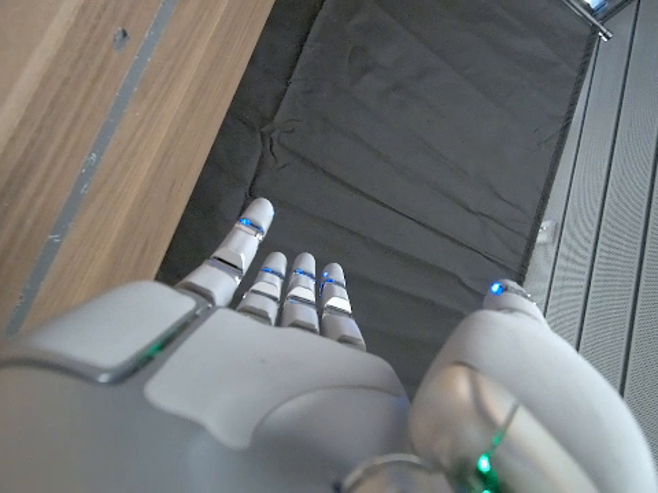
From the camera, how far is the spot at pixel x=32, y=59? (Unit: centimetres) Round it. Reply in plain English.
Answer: Along the camera's viewing axis, the spot at pixel x=32, y=59 is 18 centimetres out.
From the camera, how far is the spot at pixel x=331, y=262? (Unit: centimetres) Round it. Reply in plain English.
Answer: Along the camera's viewing axis, the spot at pixel x=331, y=262 is 69 centimetres out.
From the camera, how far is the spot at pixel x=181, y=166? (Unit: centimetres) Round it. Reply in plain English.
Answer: Along the camera's viewing axis, the spot at pixel x=181, y=166 is 44 centimetres out.
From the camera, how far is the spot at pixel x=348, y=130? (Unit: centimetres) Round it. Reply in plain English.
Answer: Along the camera's viewing axis, the spot at pixel x=348, y=130 is 72 centimetres out.
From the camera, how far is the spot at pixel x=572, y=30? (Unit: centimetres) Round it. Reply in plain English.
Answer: Along the camera's viewing axis, the spot at pixel x=572, y=30 is 86 centimetres out.
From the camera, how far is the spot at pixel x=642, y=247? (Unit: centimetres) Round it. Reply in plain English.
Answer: Along the camera's viewing axis, the spot at pixel x=642, y=247 is 119 centimetres out.
